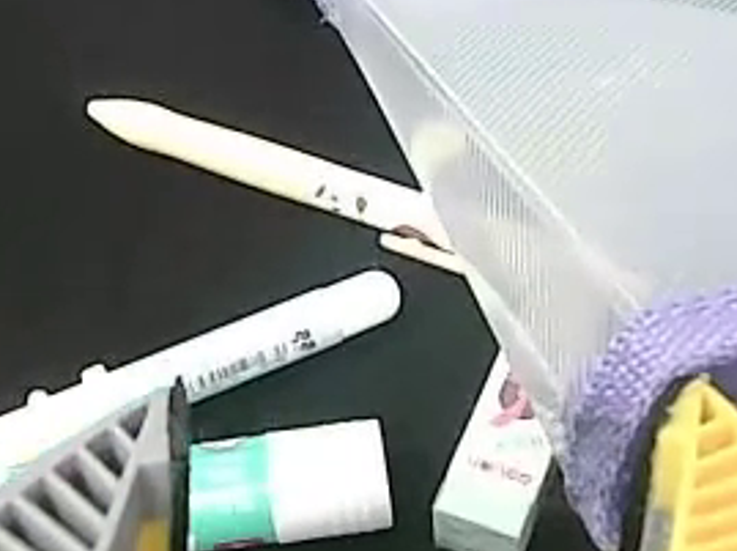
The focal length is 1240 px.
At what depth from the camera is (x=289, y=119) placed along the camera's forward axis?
0.327 metres

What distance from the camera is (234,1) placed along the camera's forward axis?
0.364 meters

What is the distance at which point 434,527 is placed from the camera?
0.238m

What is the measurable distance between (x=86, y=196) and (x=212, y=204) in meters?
0.034

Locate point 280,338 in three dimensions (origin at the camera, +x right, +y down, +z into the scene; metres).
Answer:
(-0.019, 0.013, 0.264)

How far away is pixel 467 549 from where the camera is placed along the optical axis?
237mm

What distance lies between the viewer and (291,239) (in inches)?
11.73

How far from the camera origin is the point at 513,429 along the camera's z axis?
0.243 meters

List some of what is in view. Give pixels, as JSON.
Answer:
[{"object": "white pen", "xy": [45, 434]}]

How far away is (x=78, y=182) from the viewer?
31.9 cm

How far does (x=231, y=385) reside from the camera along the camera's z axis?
0.265 metres

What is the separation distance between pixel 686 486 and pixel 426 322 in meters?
0.164

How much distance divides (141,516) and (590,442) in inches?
2.06

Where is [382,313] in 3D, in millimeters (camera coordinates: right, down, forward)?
(3, 8, 273)
